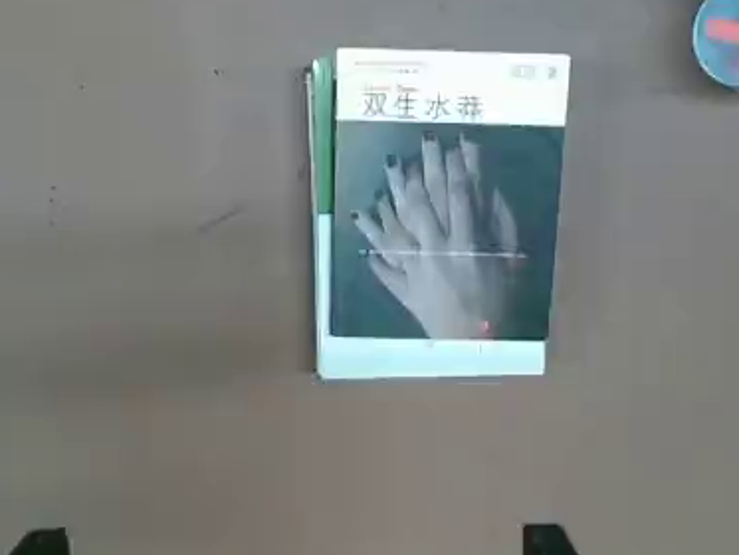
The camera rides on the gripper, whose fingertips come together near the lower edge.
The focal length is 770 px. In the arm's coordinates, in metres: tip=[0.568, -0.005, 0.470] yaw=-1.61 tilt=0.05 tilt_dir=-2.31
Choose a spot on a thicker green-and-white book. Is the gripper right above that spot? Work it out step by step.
Thicker green-and-white book: pixel (321, 228)
Where the gripper would land: (315, 251)
Error right in the picture ≈ 0.005 m
Error up in the picture ≈ 0.016 m
Picture right, in the arm's axes = (cos(yaw), sin(yaw)) = (cos(-1.61), sin(-1.61)) = (-0.039, -0.999)
Picture up, in the arm's axes = (-sin(yaw), cos(yaw)) = (0.999, -0.039)
Move = error right · picture right + error up · picture up = 0.005 · (-0.039, -0.999) + 0.016 · (0.999, -0.039) = (0.016, -0.006) m
Goal = tip + move = (0.568, -0.005) + (0.016, -0.006) = (0.584, -0.011) m
Length of the move = √(0.016² + (-0.006)²) = 0.017 m
Lined up (within 0.02 m)? 0.017 < 0.02, so yes
